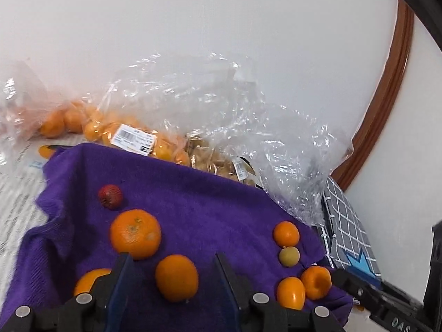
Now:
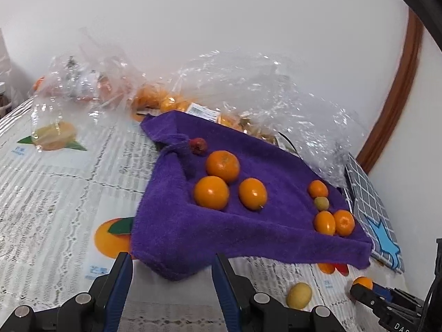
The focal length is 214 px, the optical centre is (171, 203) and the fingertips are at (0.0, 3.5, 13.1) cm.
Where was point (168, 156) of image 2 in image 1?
[33, 243]
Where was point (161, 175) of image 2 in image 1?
[23, 276]
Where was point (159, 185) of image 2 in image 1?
[19, 292]
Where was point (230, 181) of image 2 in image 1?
[145, 256]
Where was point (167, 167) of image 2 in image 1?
[30, 262]
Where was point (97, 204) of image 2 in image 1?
out of view
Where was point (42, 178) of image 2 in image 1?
out of view
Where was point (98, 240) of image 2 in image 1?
out of view
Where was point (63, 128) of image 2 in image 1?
out of view
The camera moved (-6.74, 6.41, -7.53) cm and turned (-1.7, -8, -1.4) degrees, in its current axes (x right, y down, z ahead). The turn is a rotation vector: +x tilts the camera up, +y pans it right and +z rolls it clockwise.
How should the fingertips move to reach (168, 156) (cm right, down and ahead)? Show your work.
Match in image 1: (33, 243)
Lens distortion: too large to triangulate
Depth by eye ≈ 19.7 cm
Right of the camera = (x - centre x) * depth / focal length = (168 - 171) * 19.7 / 214 = -0.3 cm
Down from the camera = (y - centre y) * depth / focal length = (156 - 203) * 19.7 / 214 = -4.3 cm
Offset = (right, down, depth) - fingertips = (-0.3, -4.3, 19.7) - (0.0, 3.5, 13.1) = (-0.3, -7.8, 6.6) cm
If I closed now, would that point be between the fingertips? no
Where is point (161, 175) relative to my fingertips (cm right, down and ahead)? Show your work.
Match in image 1: (23, 276)
Lens distortion: too large to triangulate
Depth by eye ≈ 18.2 cm
Right of the camera = (x - centre x) * depth / focal length = (161 - 171) * 18.2 / 214 = -0.9 cm
Down from the camera = (y - centre y) * depth / focal length = (175 - 203) * 18.2 / 214 = -2.4 cm
Offset = (right, down, depth) - fingertips = (-0.9, -2.4, 18.2) - (0.0, 3.5, 13.1) = (-0.9, -5.9, 5.1) cm
If I closed now, would that point be between the fingertips? no
